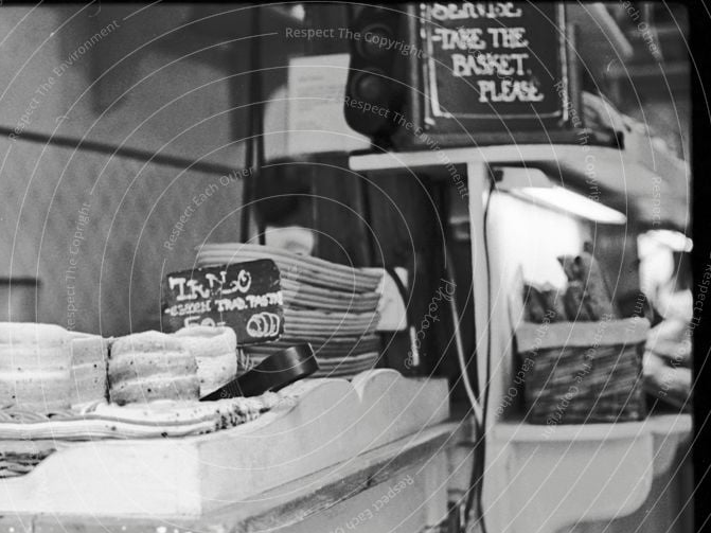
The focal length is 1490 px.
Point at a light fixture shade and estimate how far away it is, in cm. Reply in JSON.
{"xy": [553, 195], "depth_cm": 346.7}
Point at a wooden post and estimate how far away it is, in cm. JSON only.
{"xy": [479, 264], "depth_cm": 348.2}
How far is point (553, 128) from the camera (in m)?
3.426
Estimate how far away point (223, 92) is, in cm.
366.5
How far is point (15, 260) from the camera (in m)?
3.604
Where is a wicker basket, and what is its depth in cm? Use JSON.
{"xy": [583, 371], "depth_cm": 342.1}
